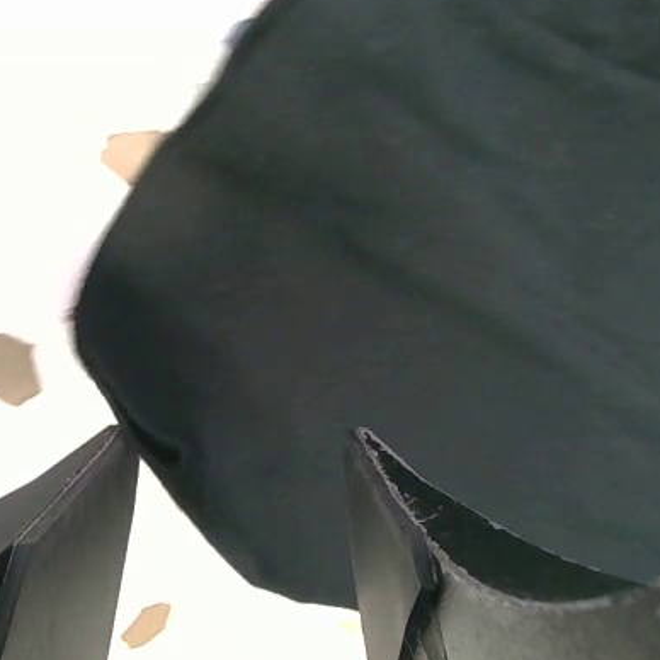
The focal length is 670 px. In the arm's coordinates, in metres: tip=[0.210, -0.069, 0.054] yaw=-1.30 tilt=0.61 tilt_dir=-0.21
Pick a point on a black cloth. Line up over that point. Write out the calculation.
Black cloth: at (477, 210)
Going straight down, the gripper lands at: (192, 371)
Error right in the image ≈ 0.091 m
Error up in the image ≈ 0.043 m
Image right, in the arm's axes = (cos(yaw), sin(yaw)) = (cos(-1.30), sin(-1.30)) = (0.267, -0.964)
Image up, in the arm's axes = (-sin(yaw), cos(yaw)) = (0.964, 0.267)
Move = error right · image right + error up · image up = 0.091 · (0.267, -0.964) + 0.043 · (0.964, 0.267) = (0.066, -0.076) m
Goal = tip + move = (0.210, -0.069) + (0.066, -0.076) = (0.276, -0.145) m
Length of the move = √(0.066² + (-0.076)²) = 0.101 m
Lined up before the move (within 0.02 m)? 0.101 ≥ 0.02, so no
